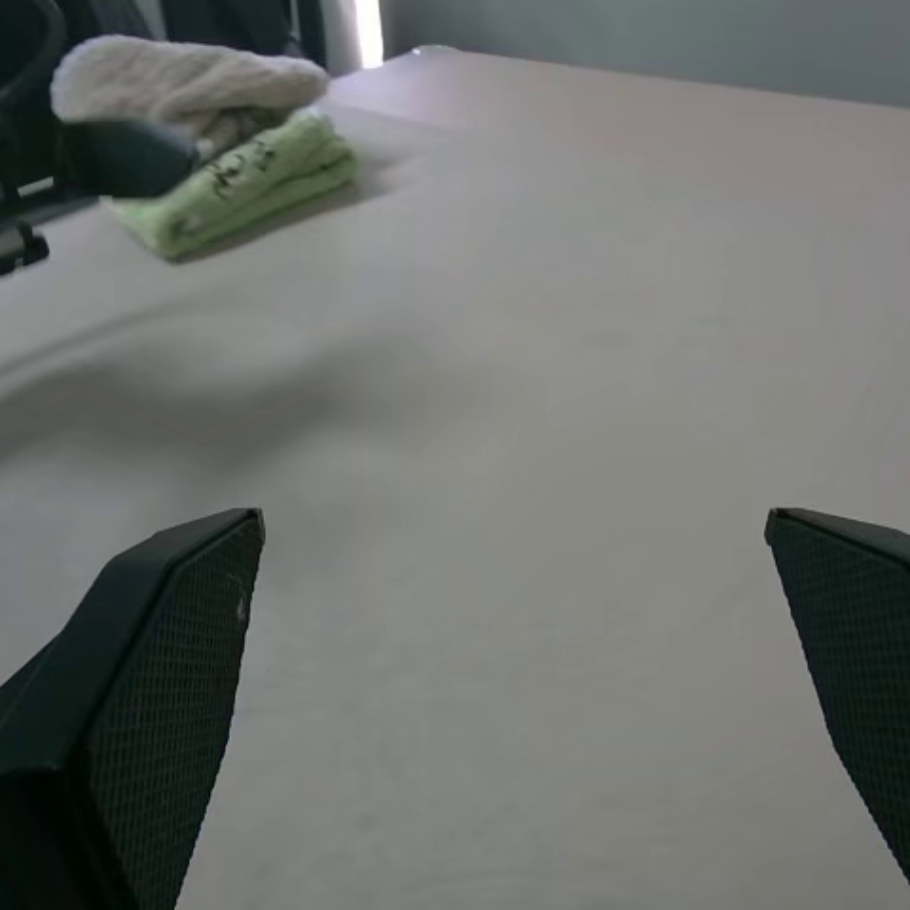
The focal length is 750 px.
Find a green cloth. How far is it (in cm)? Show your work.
Pixel: (292, 162)
Endpoints: (139, 237), (338, 139)
Apparent size = sqrt((338 - 139)^2 + (237 - 139)^2) = 222 px
Physical size: about 14.1 cm
Depth = focal length * physical size / apparent size = 750 * 14.1 / 222 = 47.6 cm
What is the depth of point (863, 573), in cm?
8.1
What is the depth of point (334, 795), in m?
0.191
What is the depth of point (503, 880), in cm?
17.0
